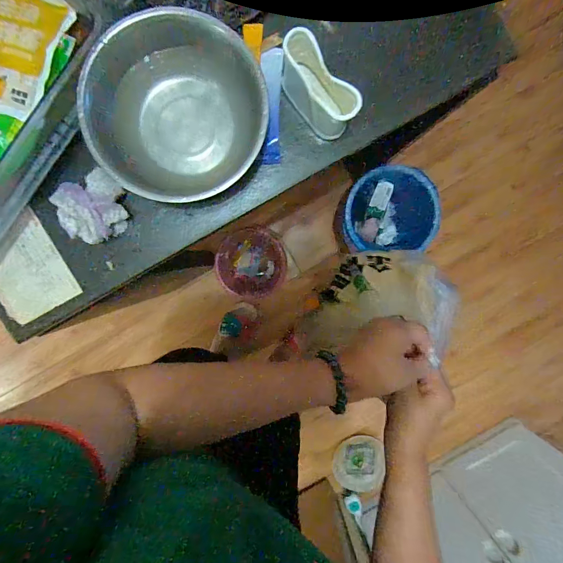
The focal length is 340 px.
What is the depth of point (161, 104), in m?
0.38
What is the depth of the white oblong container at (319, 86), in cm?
42.3
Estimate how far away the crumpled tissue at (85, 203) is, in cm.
44.7
